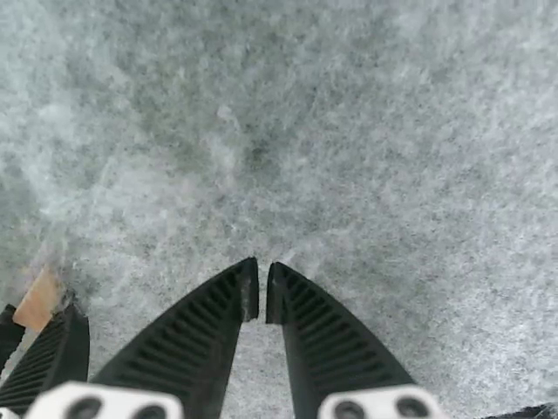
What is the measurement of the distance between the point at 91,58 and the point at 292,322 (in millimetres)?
110

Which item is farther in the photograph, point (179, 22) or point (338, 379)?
point (179, 22)

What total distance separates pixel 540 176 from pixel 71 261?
7.47 inches

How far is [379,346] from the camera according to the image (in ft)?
0.301

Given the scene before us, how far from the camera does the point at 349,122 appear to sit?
0.455 feet

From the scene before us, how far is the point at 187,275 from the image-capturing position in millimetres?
170

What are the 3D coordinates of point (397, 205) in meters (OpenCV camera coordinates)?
(0.047, 0.000, 0.150)

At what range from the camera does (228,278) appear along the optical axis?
0.120 m

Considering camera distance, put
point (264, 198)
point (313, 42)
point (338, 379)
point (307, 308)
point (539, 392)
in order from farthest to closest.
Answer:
point (539, 392), point (264, 198), point (313, 42), point (307, 308), point (338, 379)

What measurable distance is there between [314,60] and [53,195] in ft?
0.378

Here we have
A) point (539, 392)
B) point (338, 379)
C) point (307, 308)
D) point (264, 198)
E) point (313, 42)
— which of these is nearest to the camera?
point (338, 379)

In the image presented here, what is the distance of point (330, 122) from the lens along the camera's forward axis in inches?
5.47

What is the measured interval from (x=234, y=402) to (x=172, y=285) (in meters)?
0.073

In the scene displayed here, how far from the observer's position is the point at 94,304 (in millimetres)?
182

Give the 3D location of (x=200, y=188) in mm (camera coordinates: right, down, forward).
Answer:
(-29, -6, 153)

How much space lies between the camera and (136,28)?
13.2 cm

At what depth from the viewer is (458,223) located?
0.152 metres

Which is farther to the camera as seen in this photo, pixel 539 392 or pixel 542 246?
pixel 539 392

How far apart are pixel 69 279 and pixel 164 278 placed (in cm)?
4.4

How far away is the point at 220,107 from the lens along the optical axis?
0.140 meters

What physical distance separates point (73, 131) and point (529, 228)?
0.175 m

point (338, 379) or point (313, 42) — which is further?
point (313, 42)

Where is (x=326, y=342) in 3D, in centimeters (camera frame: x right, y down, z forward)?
(1.3, 3.3, 9.6)
